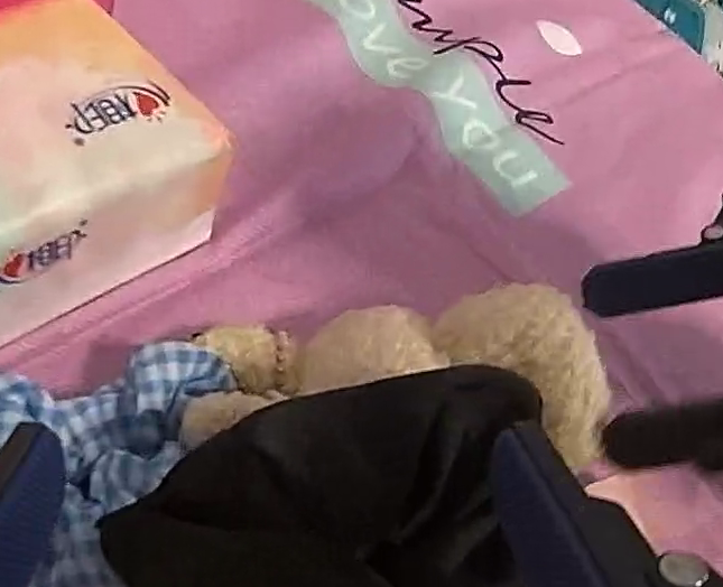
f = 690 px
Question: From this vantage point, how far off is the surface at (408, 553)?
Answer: approximately 0.125 metres

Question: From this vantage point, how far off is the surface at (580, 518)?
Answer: approximately 0.087 metres

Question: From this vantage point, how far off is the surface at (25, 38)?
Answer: approximately 0.170 metres

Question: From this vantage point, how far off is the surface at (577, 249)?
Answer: approximately 0.282 metres

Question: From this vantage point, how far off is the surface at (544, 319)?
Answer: approximately 0.169 metres

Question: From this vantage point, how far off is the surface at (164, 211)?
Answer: approximately 0.180 metres

